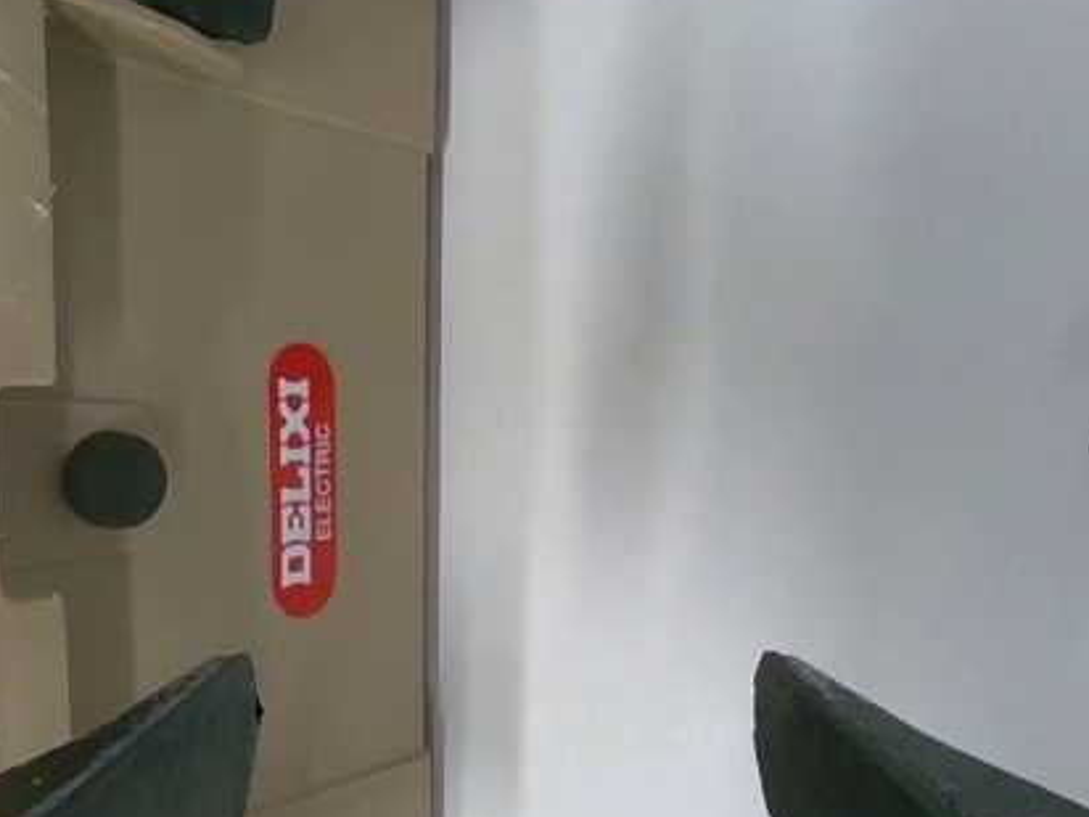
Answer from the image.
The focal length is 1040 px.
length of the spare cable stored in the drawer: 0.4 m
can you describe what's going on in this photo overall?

a beige plastic case with a red delixi electric label and a round dark button-like part sits on the left, turned sideways. the rest of the view is a mostly plain, pale grey-white surface. two dark gripper fingers poke in from the bottom corners.

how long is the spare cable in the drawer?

the spare cable is 0.4 m long.

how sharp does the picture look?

it's a bit soft and low-res, though the big lettering is still readable.

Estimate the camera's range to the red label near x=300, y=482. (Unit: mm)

Approximately 291 millimetres

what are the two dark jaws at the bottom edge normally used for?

gripping and holding objects

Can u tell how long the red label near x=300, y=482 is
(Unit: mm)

Approximately 77 millimetres

